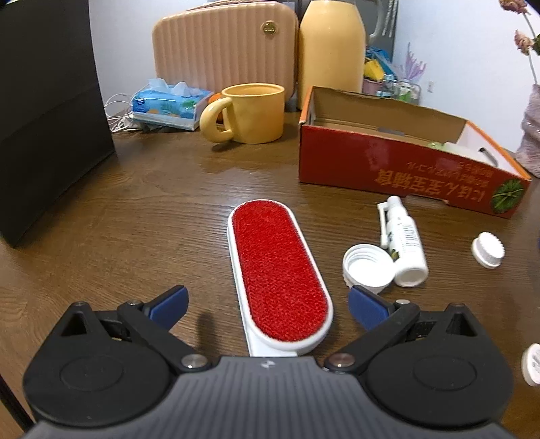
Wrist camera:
Give me the direct distance from point (380, 46) to point (437, 321).
A: 147.5 cm
B: 315.5 cm
B
Give me the direct distance from point (122, 49) to point (185, 303).
A: 740.0 cm
B: 344.8 cm
B
Give me the direct distance from point (352, 379) to point (181, 307).
A: 10.0 cm
B: 20.0 cm
A
how far behind point (352, 379), depth-wise, is point (437, 321)?
2.3 cm.
